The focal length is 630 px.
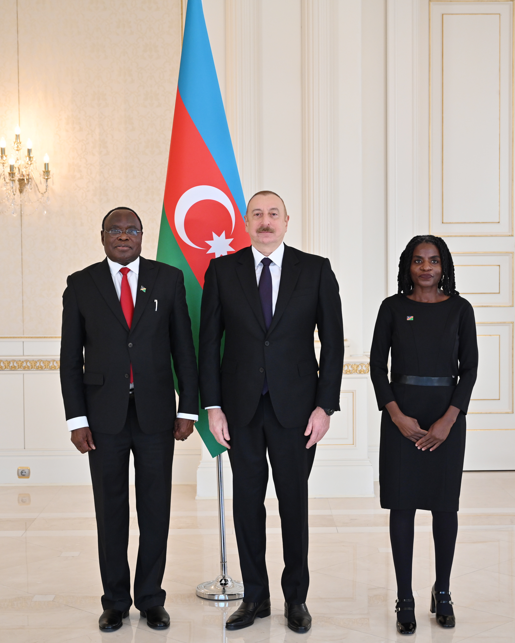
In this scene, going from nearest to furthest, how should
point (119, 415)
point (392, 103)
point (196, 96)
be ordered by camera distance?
point (119, 415), point (196, 96), point (392, 103)

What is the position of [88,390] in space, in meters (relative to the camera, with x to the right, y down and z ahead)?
(-0.67, 0.27, 2.51)

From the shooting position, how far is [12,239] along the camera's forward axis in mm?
4777

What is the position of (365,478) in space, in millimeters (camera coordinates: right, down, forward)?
(750, 1095, 4422)

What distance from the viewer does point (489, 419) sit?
16.2ft

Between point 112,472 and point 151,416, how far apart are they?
0.27m

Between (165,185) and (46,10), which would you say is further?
(46,10)

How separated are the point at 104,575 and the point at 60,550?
3.35ft

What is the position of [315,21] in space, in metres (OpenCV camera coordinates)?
(0.40, -2.08, 4.40)

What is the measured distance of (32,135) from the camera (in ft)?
15.6

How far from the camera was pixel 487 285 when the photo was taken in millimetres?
4898

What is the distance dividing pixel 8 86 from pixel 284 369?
11.8 ft

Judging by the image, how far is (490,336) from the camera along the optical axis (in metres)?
4.92

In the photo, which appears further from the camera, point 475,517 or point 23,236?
point 23,236

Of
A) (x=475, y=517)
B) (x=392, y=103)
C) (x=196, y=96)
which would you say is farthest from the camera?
(x=392, y=103)

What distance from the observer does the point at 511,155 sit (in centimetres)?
486

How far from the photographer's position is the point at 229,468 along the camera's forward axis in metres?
4.48

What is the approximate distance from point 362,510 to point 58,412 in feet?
7.71

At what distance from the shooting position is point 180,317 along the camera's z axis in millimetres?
2582

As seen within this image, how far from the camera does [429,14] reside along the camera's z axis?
4.79 meters

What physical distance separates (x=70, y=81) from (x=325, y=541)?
3699mm

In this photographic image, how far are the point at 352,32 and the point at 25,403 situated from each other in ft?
11.8

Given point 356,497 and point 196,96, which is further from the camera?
point 356,497
